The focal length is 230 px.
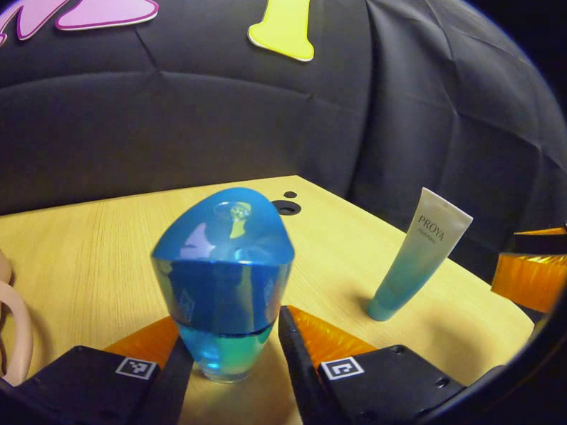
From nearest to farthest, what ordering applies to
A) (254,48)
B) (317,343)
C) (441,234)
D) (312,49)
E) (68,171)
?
(317,343)
(441,234)
(68,171)
(254,48)
(312,49)

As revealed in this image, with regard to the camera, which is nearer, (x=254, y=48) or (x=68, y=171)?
(x=68, y=171)

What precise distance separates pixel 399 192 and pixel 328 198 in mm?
295

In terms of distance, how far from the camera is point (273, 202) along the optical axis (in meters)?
0.41

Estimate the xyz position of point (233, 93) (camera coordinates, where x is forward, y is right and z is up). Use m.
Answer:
(0.323, -0.074, 0.219)

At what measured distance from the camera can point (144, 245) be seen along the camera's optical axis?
0.25m

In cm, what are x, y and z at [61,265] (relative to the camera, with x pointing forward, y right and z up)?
(16.8, -25.4, -7.7)

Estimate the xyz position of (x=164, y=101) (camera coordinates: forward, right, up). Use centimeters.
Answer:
(26.7, -16.6, 18.5)

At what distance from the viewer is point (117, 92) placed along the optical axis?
21.2 centimetres

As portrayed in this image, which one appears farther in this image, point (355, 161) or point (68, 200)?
point (355, 161)

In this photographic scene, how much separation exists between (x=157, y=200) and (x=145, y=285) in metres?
0.20

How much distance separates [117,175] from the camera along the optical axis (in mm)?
296

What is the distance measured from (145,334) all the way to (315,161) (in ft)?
1.74

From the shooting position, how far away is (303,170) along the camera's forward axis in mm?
547

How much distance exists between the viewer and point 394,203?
0.64 meters

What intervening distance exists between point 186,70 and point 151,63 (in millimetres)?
56

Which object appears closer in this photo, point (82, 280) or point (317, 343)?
point (317, 343)

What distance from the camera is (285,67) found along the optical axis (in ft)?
1.13

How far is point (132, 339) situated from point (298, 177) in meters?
0.51

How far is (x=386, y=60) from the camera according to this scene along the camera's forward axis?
18.83 inches

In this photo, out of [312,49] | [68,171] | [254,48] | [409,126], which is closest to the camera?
[68,171]

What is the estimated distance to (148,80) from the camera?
229 millimetres

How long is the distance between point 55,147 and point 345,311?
44.8 cm
